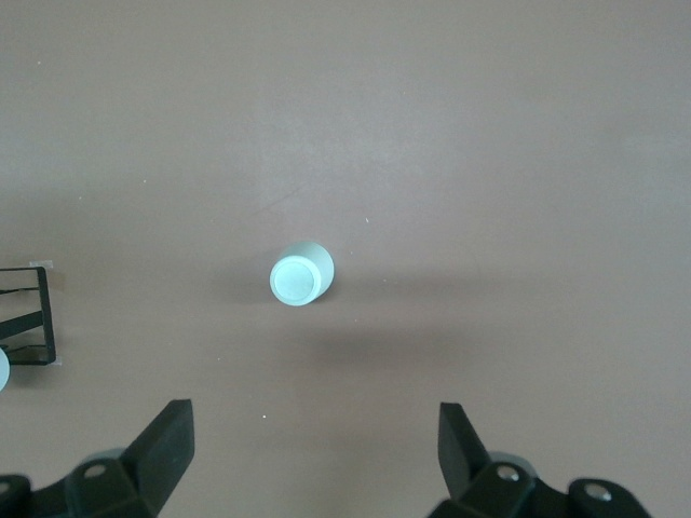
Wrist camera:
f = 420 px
Q1. What move in the gripper's own frame would carry the fingertips to the light blue cup @ (300, 277)?
(1) 38 mm to the left, 8 mm up, 292 mm forward
(2) 38 mm to the right, 8 mm up, 292 mm forward
A1. (1) 38 mm to the left, 8 mm up, 292 mm forward

